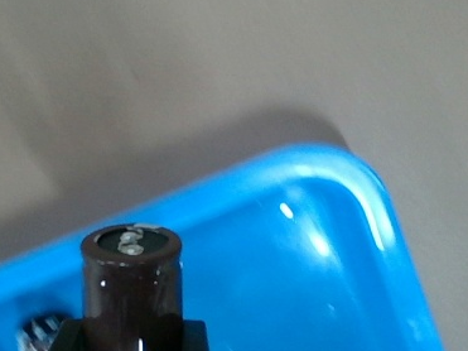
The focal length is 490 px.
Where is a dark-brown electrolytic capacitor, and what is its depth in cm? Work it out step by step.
Position in the image: (133, 316)
Endpoints: (86, 335), (182, 333)
Apparent span = √((182 - 86)² + (335 - 333)²) = 96 px
Real span ≈ 2.9 cm
Depth = focal length × real span / apparent span = 490 × 2.9 / 96 = 14.8 cm
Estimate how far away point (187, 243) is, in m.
0.244
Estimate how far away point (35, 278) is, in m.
0.224
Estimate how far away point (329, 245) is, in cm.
23.9
